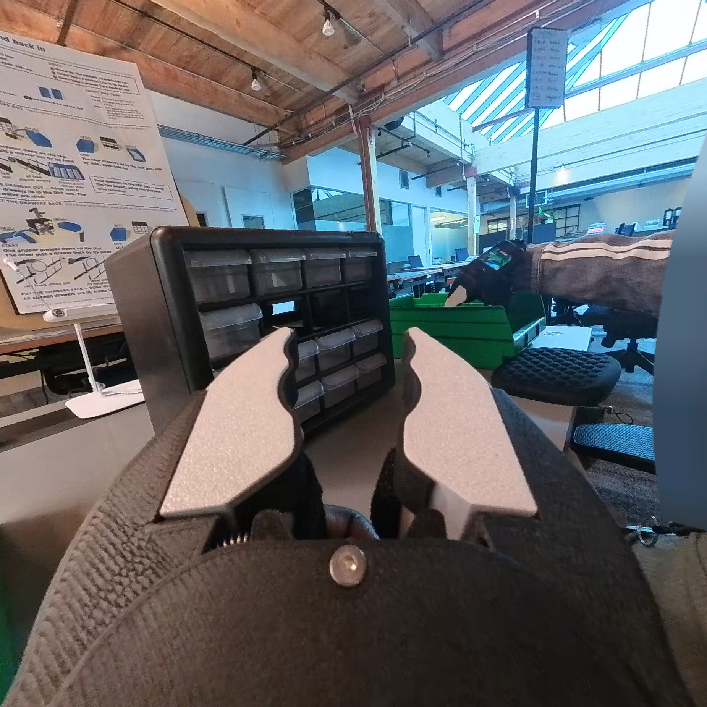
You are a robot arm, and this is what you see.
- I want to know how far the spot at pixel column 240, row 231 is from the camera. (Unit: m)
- 0.247 m from the camera.
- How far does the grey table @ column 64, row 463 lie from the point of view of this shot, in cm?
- 34.4 cm from the camera.
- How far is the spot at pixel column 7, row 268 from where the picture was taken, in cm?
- Roughly 43.0 cm from the viewpoint.
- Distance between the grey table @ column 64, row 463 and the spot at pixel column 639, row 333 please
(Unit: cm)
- Approximately 236.4 cm.
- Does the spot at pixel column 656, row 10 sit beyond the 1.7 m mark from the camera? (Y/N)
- Y
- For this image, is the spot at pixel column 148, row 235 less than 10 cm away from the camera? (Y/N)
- N
